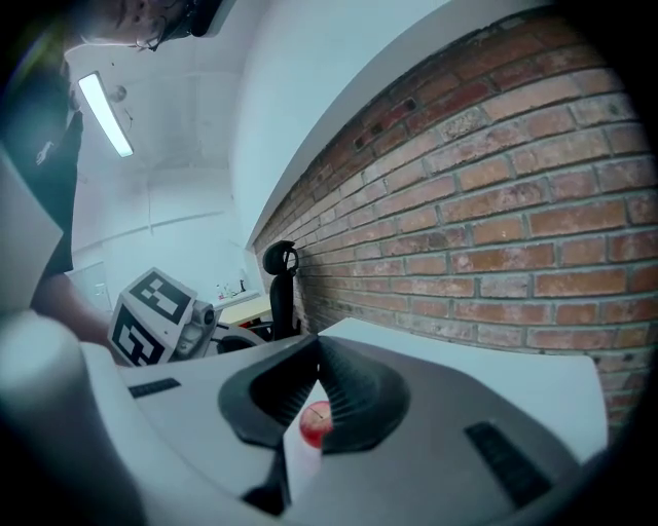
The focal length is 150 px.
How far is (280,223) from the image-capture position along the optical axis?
1122 millimetres

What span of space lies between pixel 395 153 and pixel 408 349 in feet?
1.760

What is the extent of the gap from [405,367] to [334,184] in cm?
61.5

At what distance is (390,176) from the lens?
38.1 cm

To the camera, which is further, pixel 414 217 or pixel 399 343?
pixel 399 343

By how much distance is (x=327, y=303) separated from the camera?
81.2 centimetres

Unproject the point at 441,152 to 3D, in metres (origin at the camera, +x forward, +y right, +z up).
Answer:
(0.258, 0.256, 0.244)

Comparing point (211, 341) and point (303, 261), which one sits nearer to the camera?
point (211, 341)

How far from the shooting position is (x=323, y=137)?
431 millimetres

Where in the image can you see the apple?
(315,421)

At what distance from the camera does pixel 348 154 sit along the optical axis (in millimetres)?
472

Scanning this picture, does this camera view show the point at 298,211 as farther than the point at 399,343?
Yes

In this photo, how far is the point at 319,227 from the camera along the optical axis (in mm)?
720

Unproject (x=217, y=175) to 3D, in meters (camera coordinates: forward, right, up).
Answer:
(2.120, -1.879, 1.474)

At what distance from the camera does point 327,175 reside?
1.920 ft

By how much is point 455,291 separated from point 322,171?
63.4 centimetres

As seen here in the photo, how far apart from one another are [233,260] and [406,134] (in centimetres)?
249.6

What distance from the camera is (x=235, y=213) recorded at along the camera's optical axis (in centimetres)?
225.7
